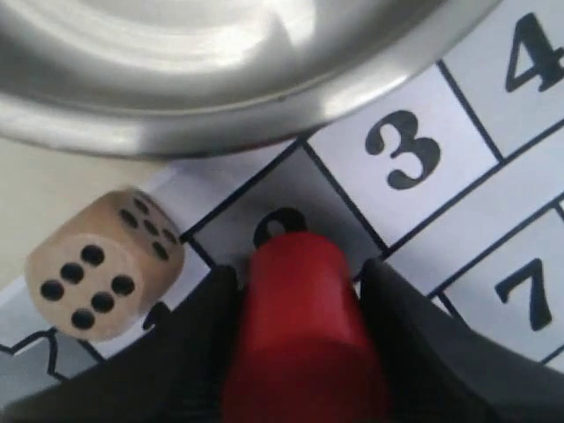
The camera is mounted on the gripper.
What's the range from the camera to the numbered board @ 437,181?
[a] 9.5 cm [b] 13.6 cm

[b]

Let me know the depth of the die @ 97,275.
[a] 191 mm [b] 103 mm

[b]

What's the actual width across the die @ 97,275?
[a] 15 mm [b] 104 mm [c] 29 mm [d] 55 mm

[c]

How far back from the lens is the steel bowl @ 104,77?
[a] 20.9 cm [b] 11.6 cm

[b]

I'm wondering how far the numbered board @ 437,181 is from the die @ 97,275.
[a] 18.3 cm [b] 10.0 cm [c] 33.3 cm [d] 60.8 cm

[b]

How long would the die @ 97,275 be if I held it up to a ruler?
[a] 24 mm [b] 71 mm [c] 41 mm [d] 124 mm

[c]

